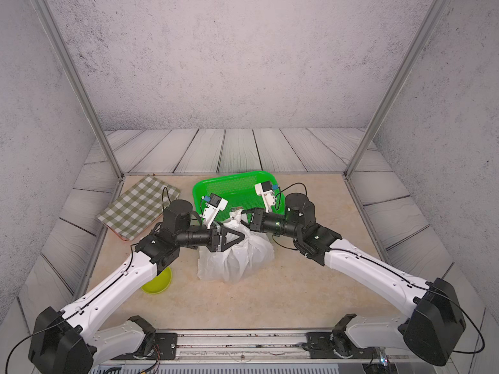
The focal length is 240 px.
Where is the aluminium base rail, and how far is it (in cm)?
(287, 346), 75.9 cm
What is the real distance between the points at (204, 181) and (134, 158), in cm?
39.8
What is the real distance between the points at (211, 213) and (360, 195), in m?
0.90
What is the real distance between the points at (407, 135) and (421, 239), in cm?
37.3
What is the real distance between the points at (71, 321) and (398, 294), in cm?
57.8
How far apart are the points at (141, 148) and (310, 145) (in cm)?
80.9
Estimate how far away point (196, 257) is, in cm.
86.2
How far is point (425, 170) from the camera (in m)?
0.81
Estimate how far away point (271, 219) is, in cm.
65.0
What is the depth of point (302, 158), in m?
1.21
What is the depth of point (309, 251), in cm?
56.8
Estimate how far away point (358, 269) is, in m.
0.50
